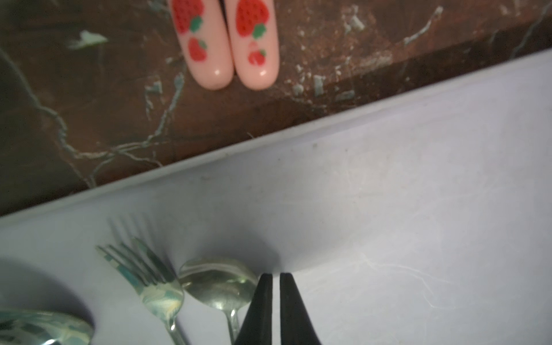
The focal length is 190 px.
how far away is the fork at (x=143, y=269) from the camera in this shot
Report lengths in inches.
about 3.8 in

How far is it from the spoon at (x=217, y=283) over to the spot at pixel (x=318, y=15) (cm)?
about 11.4 cm

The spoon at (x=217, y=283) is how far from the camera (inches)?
about 3.6 in

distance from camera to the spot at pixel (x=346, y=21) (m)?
about 0.071 m

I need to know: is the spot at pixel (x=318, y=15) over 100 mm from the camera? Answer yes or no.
no

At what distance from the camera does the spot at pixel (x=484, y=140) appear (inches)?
about 3.3 in

